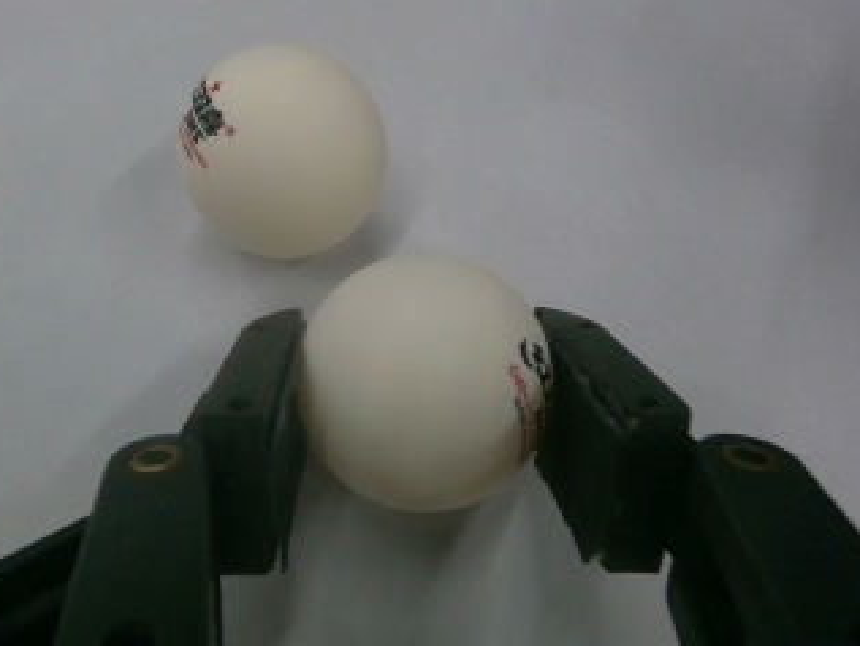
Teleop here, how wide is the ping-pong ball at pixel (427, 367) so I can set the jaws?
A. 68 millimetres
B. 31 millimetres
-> B
